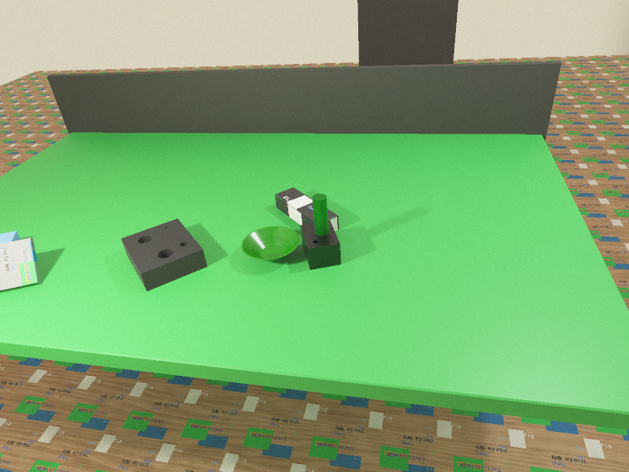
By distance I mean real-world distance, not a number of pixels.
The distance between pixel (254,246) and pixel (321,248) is 129 mm.
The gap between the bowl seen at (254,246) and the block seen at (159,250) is 60 mm.
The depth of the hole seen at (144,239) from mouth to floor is 10 mm.
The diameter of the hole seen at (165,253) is 25 mm.
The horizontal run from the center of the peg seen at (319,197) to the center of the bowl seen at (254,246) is 87 mm.
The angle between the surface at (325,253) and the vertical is 0°.
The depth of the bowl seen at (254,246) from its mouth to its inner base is 22 mm.
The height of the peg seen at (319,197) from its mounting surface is 65 mm.
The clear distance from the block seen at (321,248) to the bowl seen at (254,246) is 5 mm.
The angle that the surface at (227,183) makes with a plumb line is 90°.
